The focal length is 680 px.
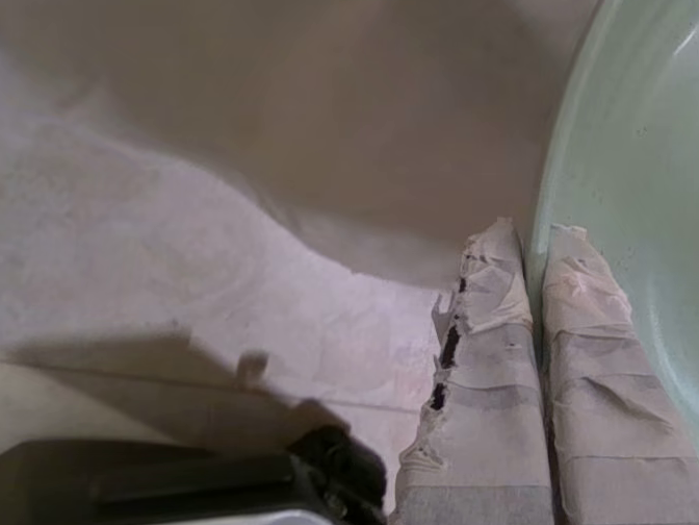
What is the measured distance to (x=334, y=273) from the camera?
0.658 metres

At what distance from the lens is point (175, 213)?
24.12 inches

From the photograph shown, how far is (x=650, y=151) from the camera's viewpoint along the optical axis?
13.5 centimetres

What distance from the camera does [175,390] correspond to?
651mm

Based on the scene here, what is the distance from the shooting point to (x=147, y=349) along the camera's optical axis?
2.088ft

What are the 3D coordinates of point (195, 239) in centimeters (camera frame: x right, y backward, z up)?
(-13.0, -62.1, 2.0)

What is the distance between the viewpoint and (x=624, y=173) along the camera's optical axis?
0.444ft

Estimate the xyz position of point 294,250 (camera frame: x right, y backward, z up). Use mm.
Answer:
(-46, -645, 11)

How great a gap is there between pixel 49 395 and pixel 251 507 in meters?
0.276

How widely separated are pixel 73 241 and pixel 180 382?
0.505 feet

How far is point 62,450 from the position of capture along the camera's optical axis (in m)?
0.588

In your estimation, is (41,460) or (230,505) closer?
(230,505)

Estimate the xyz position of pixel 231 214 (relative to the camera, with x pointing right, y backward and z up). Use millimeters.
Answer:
(-99, -623, 42)

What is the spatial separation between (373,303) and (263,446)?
17.8 cm

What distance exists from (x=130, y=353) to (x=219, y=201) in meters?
0.156

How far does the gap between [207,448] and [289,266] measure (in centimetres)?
19.3

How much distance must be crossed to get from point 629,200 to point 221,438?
23.33 inches

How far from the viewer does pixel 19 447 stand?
23.04 inches

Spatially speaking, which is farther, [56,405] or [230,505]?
[56,405]

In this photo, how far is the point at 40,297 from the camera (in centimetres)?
60.6
